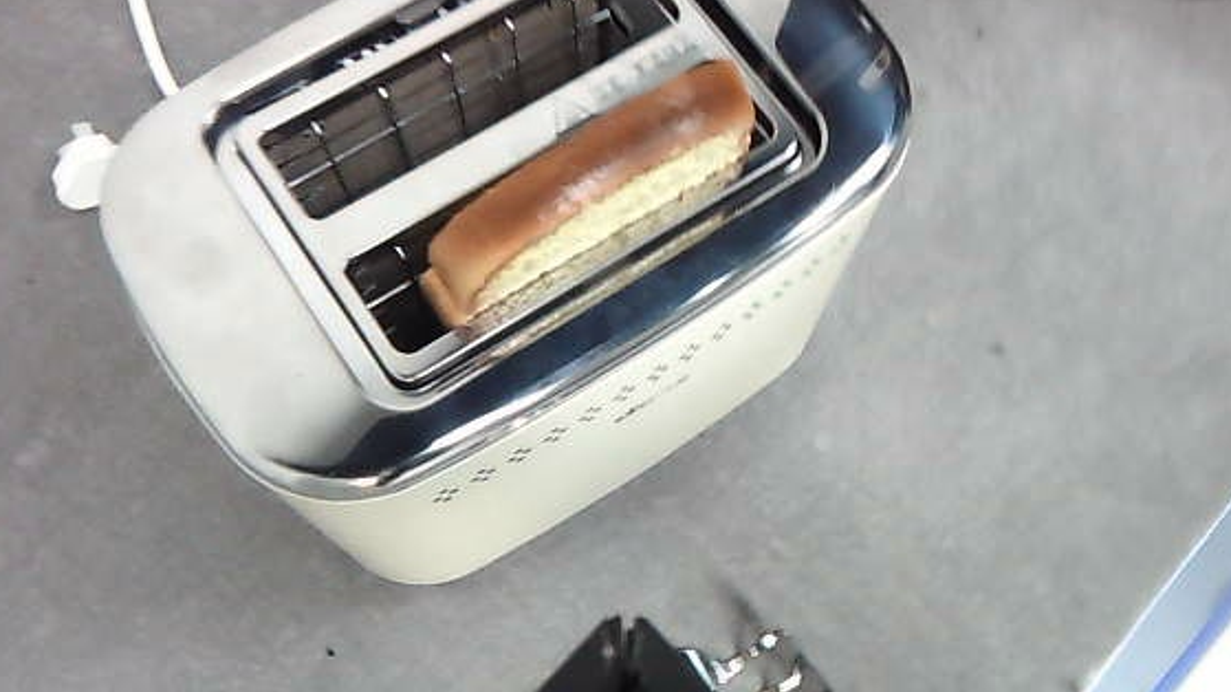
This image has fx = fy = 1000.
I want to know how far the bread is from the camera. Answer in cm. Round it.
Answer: I'd estimate 29 centimeters.
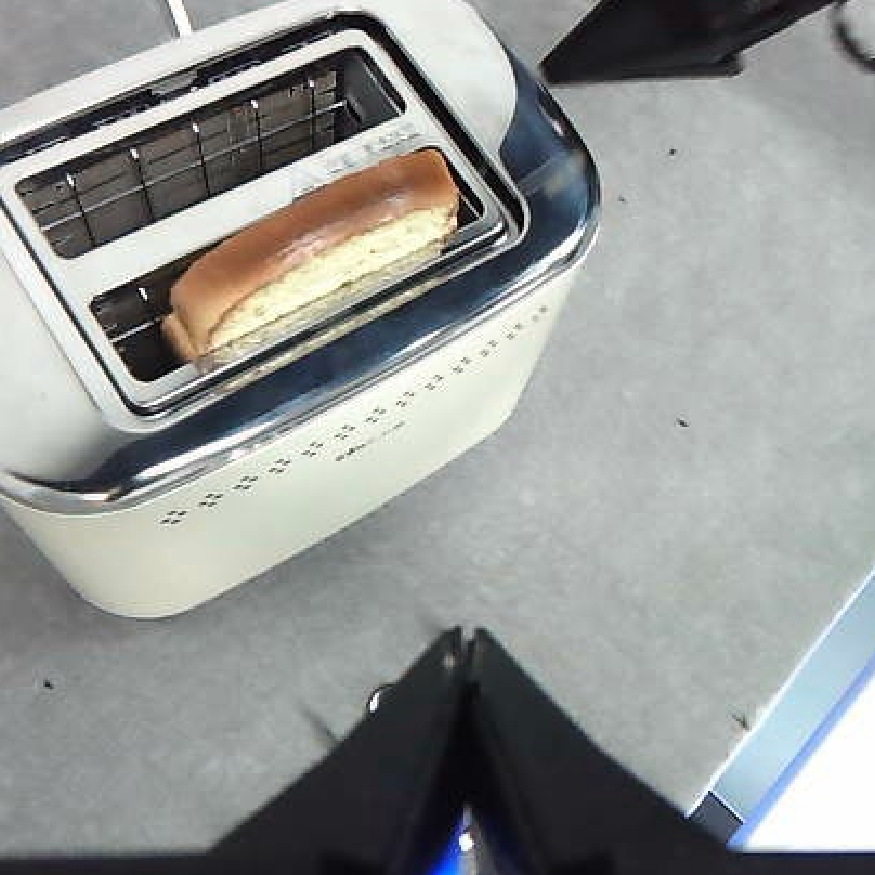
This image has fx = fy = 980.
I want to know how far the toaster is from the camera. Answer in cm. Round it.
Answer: I'd estimate 33 centimeters.
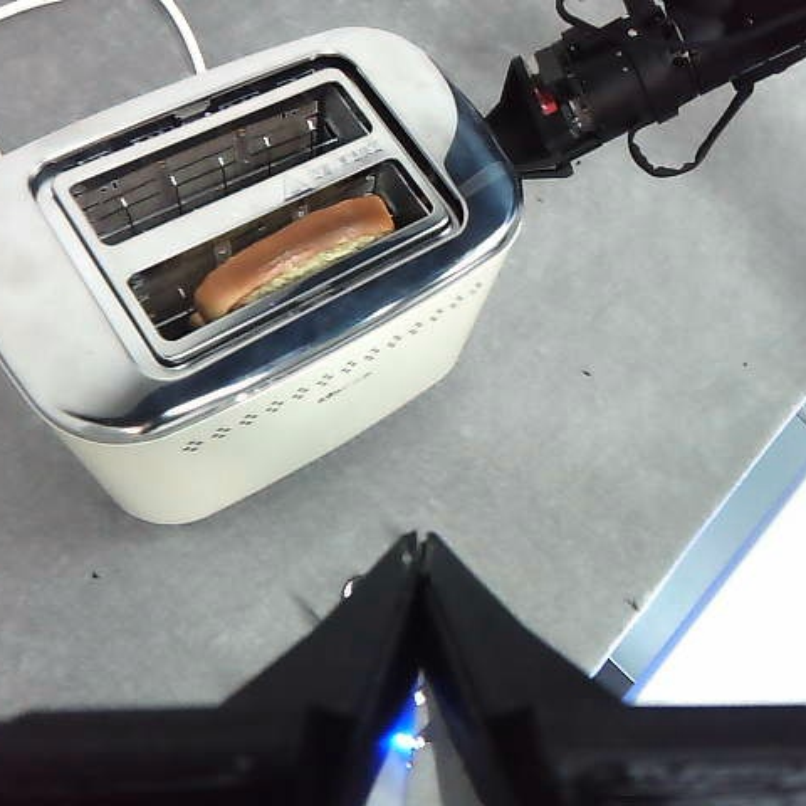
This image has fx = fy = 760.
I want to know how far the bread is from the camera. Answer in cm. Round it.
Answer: I'd estimate 34 centimeters.
